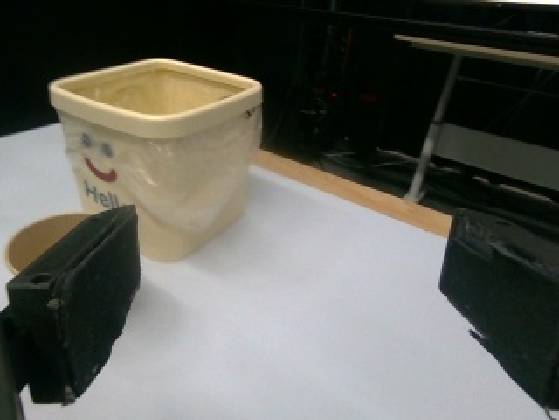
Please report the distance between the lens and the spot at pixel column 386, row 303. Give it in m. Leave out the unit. 0.351
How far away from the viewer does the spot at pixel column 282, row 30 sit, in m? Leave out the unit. 1.430
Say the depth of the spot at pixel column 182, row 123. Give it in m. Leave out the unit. 0.289
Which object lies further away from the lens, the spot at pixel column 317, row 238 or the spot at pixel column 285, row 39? spot at pixel column 285, row 39
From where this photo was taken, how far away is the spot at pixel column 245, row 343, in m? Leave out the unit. 0.294
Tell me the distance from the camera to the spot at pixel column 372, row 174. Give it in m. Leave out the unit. 2.012
